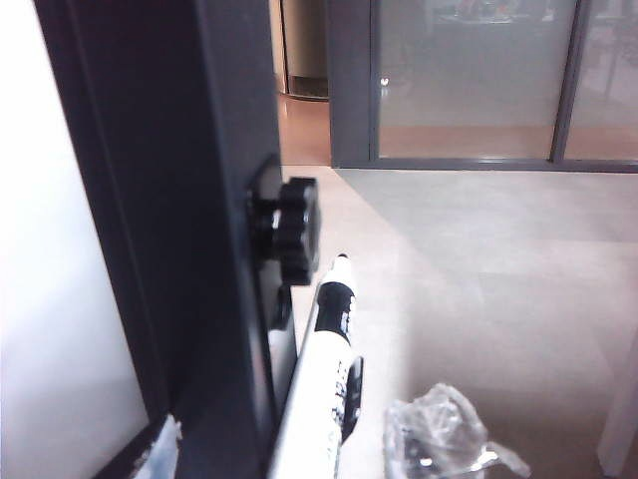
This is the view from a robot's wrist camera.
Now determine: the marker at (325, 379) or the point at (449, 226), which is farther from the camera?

point at (449, 226)

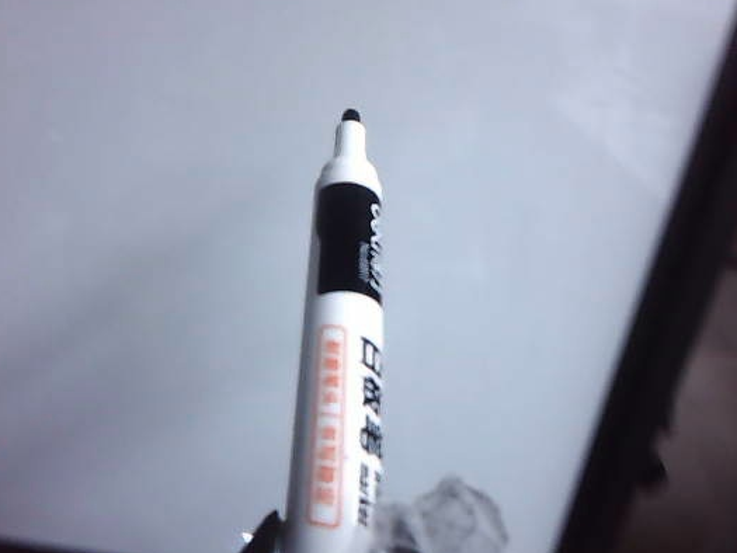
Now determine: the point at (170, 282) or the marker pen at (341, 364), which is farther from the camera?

point at (170, 282)

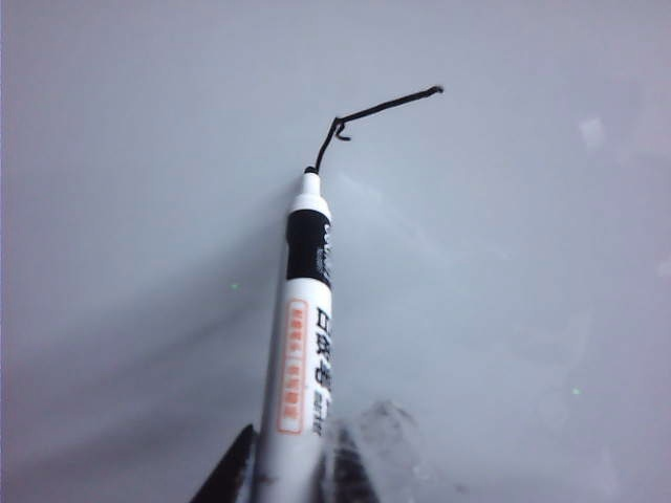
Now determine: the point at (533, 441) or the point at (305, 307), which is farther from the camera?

point at (533, 441)

